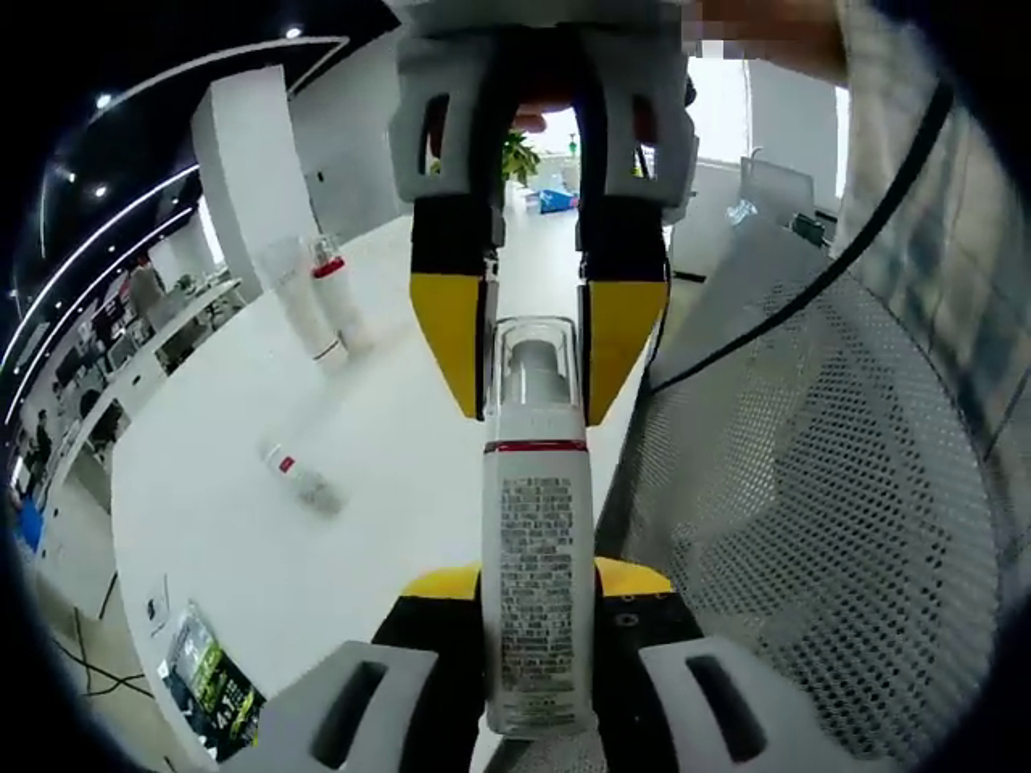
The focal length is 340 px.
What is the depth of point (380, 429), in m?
0.293
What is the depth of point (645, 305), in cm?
8.4
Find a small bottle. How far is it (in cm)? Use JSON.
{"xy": [538, 516], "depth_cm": 7.8}
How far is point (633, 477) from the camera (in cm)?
23.4
